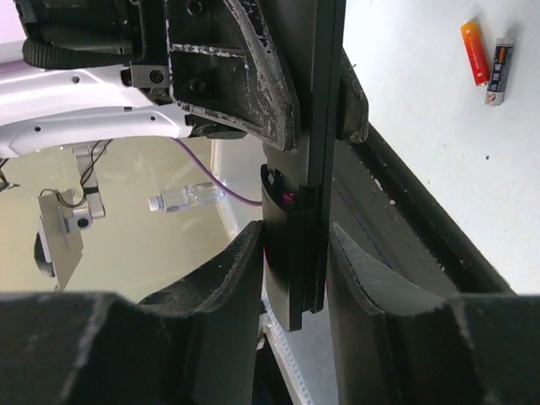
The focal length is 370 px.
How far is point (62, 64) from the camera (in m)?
0.22
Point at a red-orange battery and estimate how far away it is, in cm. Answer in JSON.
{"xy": [472, 34], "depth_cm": 24.8}
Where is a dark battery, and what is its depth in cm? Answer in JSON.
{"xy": [504, 44], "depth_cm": 23.1}
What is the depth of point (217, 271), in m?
0.09
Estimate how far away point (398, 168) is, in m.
0.36
